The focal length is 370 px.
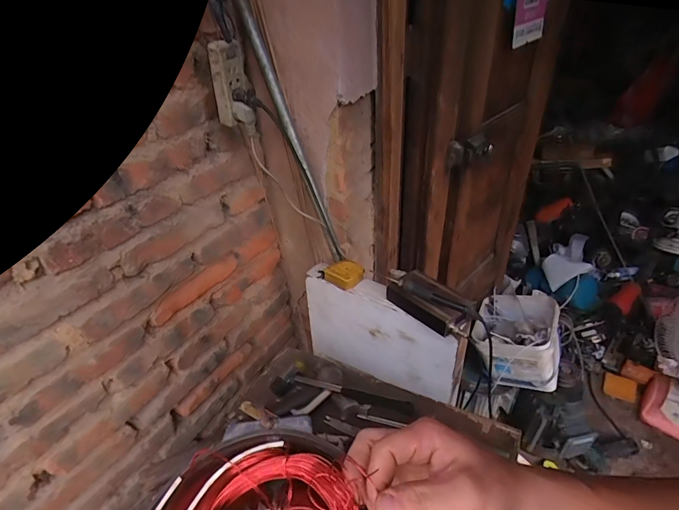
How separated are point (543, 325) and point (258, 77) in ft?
3.621

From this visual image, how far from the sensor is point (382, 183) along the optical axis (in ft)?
3.252

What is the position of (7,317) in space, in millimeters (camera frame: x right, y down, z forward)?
(-456, 86, 513)

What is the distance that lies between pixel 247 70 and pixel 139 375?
0.646m

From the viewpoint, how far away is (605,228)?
172.9 centimetres

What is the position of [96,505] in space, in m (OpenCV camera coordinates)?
(-0.464, 0.477, 0.712)

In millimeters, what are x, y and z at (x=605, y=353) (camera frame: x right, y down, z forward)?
(1142, 420, 1600)

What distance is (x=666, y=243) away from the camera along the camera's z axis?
71.34 inches

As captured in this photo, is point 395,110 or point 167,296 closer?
point 167,296

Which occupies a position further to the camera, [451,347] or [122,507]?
[122,507]

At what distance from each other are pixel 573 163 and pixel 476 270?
1.350 m

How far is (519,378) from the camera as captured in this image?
1.131m

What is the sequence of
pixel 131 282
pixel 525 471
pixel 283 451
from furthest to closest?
pixel 131 282 > pixel 283 451 > pixel 525 471

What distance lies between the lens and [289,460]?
13.23 inches

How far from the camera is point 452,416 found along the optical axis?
0.648 m

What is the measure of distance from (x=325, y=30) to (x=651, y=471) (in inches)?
65.88

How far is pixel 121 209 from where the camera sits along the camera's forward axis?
60.7cm

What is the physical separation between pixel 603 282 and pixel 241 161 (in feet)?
5.664

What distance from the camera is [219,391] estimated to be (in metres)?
0.929

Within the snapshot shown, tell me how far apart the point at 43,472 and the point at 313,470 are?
56.5 cm

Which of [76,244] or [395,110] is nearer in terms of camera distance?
[76,244]

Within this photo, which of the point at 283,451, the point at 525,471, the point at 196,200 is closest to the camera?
the point at 525,471

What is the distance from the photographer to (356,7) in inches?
29.92
